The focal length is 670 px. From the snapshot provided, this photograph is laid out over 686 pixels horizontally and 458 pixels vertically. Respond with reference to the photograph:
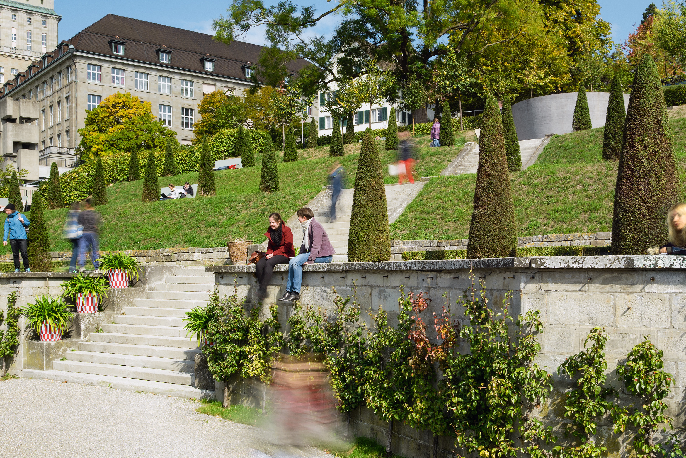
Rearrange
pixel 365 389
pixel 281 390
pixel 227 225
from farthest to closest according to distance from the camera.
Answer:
pixel 227 225, pixel 365 389, pixel 281 390

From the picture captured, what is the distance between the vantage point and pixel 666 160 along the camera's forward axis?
9081 millimetres

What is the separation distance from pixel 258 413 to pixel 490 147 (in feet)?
18.8

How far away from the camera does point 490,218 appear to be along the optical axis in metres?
11.0

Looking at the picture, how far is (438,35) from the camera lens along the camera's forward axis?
3960 centimetres

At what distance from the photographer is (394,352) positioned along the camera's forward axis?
7586mm

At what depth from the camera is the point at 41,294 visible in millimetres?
13983

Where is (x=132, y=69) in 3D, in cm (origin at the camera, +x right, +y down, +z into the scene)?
(-2252, -1690, 7338)

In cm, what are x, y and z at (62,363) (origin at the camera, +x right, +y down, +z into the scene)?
(-555, 267, 1318)

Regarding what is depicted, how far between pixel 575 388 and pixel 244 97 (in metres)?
65.1

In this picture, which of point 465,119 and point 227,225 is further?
point 465,119

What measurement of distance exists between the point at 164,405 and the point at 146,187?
939 inches

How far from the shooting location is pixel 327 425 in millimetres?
5114

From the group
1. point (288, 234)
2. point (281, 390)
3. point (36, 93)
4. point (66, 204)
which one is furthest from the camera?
point (36, 93)

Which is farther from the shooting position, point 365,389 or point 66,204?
point 66,204

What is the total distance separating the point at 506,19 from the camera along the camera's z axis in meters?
37.6

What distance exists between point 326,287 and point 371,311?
1085 millimetres

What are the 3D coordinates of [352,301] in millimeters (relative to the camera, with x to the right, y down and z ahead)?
(125, 946, 8556)

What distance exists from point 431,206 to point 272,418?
17.5m

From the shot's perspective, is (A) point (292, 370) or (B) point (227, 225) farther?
(B) point (227, 225)

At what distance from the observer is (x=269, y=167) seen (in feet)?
93.0

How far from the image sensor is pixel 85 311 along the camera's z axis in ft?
46.6

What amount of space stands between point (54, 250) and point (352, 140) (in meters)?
21.2
